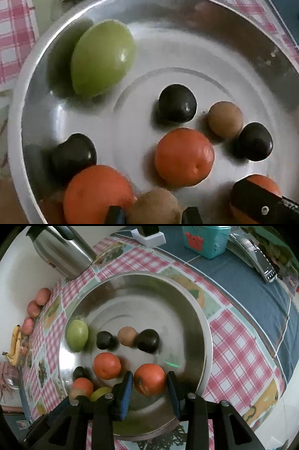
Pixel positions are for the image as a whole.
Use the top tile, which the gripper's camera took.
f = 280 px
**How wide is the small brown fruit at column 225, row 119, so I know how far to open the claw? No need to be exact.**
27 millimeters

**The brown round fruit at column 153, row 213 or the steel bowl at column 294, row 76: which one is nearer the camera?**
the brown round fruit

**How far into the scene is the small brown fruit at column 225, row 119, counting from the camera? No need to be exact.**
188 millimeters

